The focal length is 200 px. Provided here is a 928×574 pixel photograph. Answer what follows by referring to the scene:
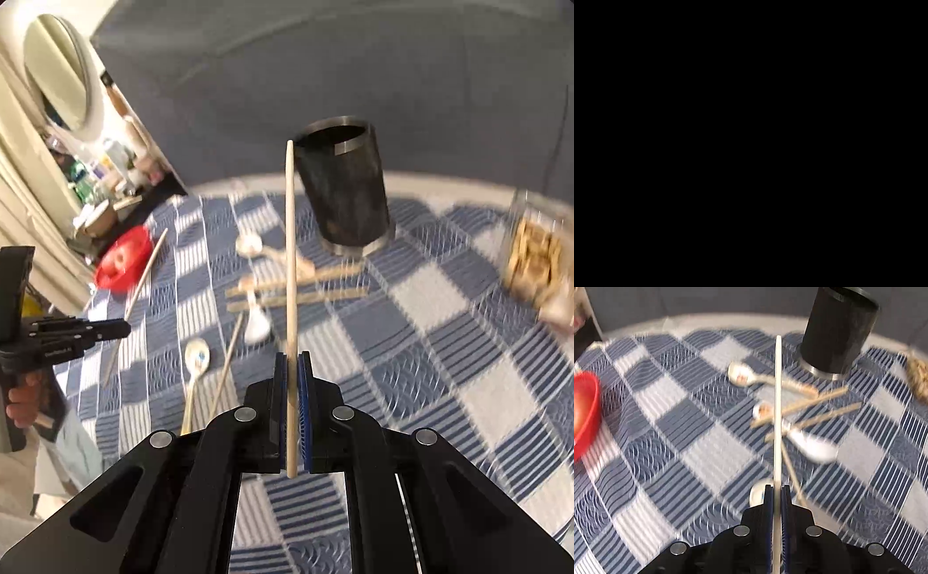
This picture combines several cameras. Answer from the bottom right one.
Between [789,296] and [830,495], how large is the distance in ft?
1.372

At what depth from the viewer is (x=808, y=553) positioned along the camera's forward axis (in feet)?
0.211

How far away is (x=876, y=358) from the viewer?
39.7cm

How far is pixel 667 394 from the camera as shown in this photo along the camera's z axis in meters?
0.312

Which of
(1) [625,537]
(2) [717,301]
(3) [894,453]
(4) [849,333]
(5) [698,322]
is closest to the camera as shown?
(1) [625,537]

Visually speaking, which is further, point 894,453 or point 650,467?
point 894,453

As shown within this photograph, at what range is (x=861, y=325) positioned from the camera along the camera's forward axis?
0.235 meters

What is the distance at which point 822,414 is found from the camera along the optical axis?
0.306 metres

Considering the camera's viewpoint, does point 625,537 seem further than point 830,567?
Yes

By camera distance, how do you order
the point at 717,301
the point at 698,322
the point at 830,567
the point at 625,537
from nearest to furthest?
the point at 830,567 < the point at 625,537 < the point at 717,301 < the point at 698,322

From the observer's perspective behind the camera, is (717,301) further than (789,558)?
Yes

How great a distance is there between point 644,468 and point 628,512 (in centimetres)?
6.6

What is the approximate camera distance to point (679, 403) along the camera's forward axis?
0.304 metres

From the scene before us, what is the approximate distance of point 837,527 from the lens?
8.75 inches

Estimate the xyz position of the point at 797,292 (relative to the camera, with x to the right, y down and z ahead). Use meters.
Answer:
(0.095, -0.314, 0.370)

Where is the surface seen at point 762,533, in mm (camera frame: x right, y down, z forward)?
(4, 43, 77)

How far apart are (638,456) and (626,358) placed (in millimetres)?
236

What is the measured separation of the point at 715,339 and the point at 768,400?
193 mm

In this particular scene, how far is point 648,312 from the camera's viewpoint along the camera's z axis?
408 mm

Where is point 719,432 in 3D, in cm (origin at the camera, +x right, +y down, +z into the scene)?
(-4.4, 0.3, 28.2)

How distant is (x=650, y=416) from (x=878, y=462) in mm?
364

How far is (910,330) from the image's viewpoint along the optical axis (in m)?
0.387
